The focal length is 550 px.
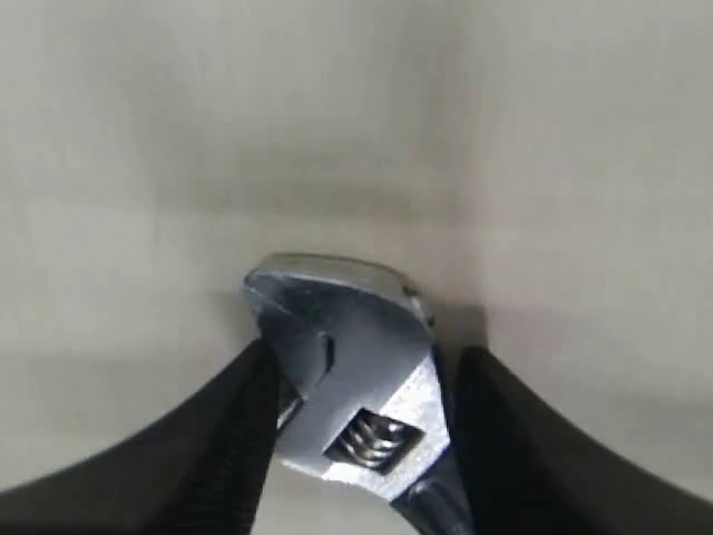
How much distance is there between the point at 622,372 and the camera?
0.367 feet

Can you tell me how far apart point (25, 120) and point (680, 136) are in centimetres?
11.1

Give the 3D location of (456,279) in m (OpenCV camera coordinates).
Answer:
(0.019, 0.007, 0.105)

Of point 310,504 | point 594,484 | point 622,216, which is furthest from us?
point 310,504

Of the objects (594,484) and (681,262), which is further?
(681,262)

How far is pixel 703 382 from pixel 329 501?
88 mm

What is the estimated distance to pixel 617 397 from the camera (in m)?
0.11

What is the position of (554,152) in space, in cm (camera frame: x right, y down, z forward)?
(3.4, -1.5, 9.3)

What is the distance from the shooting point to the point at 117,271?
0.11 m

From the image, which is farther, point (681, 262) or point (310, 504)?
point (310, 504)

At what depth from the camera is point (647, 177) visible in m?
0.09

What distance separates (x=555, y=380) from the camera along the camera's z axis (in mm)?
114

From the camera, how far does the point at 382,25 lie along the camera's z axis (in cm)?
8.7

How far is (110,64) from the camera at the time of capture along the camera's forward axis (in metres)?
0.09

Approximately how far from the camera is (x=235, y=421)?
0.264 feet

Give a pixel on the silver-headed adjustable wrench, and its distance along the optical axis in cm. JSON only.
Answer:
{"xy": [345, 322], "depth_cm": 10.6}

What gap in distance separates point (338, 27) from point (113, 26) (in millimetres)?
37

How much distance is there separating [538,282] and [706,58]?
4.5 cm
